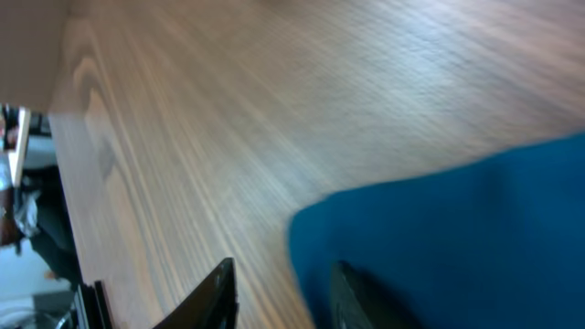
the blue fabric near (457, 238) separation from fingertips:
52 millimetres
